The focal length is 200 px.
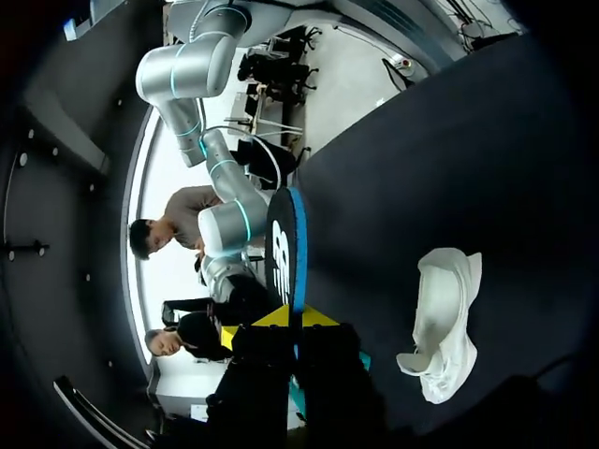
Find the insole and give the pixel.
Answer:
[285,248]

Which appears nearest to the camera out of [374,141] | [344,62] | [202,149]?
[374,141]

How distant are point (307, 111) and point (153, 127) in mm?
2616

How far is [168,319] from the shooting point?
1.715 m

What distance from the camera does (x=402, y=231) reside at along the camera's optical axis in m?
0.373

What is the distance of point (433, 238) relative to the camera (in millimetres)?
301

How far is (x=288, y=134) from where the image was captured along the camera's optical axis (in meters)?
3.355

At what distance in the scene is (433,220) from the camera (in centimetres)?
30.2

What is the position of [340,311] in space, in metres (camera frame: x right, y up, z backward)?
(0.129, -0.254, -0.561)

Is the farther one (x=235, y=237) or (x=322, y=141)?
(x=322, y=141)

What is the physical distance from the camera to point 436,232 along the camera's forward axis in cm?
29.5

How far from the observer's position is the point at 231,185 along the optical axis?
1.505 ft

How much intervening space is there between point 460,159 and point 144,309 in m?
3.728

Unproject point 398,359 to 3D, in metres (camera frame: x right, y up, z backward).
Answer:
(0.126, -0.165, -0.186)

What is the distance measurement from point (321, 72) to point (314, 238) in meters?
2.898

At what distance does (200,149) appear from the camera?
1.709ft

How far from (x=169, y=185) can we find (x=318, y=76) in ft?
9.508

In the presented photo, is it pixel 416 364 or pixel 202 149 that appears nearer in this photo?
pixel 416 364
